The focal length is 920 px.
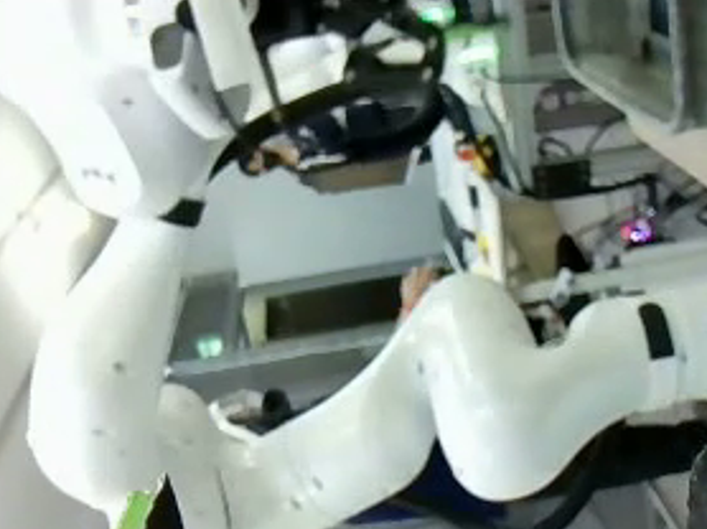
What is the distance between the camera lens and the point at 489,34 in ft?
6.89

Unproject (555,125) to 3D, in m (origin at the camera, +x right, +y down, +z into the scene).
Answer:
(0.507, -0.350, 2.289)

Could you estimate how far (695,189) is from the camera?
244.6 cm

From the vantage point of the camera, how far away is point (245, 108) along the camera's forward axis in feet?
1.75

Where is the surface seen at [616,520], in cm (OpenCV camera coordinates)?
(125.6, 123.7, 424.5)

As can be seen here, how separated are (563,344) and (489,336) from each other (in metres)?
0.07

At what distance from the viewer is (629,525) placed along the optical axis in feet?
13.43

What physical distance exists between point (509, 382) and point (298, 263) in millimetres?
4278

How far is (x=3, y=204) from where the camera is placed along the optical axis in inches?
140.68

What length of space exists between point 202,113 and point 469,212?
2.12m

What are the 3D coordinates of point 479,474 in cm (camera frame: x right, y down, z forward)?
(10.5, 17.7, 76.4)

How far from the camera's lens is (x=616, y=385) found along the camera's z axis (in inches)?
31.27

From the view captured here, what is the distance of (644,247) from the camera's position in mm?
2466

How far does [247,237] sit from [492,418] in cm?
435.4

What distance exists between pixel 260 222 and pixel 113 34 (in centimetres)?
449.0

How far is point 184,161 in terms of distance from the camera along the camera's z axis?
1.907 feet

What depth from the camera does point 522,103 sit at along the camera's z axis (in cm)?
212.6
